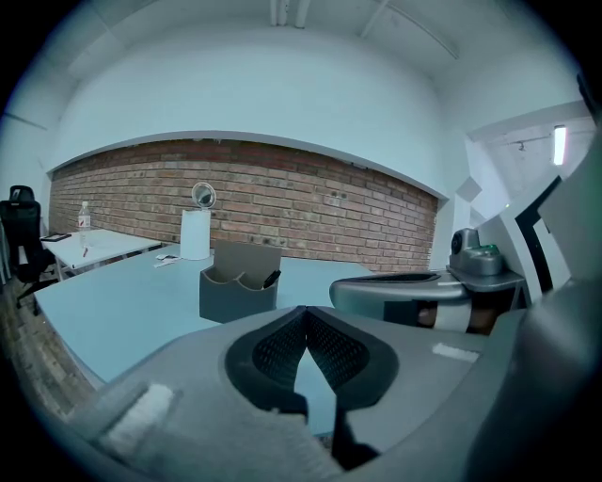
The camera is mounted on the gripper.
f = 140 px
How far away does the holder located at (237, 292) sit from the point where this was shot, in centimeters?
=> 24.3 centimeters or so.
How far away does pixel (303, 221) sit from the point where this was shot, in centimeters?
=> 83.8 centimeters or so.
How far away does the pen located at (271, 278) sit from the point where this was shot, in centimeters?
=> 25.9 centimeters or so.
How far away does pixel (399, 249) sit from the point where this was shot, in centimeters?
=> 99.4 centimeters or so.
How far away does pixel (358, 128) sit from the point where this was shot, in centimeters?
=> 69.9 centimeters or so.
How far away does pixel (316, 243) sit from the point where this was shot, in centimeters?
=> 86.7 centimeters or so.
